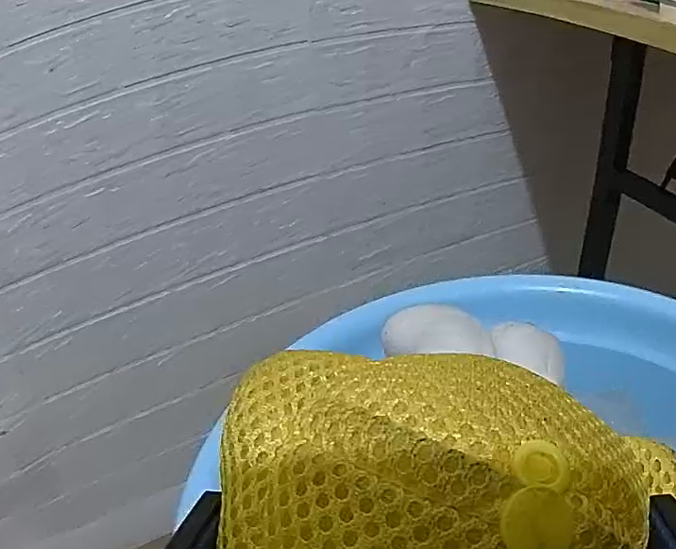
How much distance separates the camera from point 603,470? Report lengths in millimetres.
86 mm or so.

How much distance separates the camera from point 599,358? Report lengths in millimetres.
253 mm or so.

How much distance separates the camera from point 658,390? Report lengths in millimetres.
237 mm or so.

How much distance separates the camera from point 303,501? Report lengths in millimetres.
84 mm or so.

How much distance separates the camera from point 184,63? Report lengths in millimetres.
526 mm or so.

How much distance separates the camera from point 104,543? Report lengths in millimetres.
750 mm or so.

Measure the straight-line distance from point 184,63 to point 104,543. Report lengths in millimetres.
approx 664 mm

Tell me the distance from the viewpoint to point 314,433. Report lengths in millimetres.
Close to 92 mm.

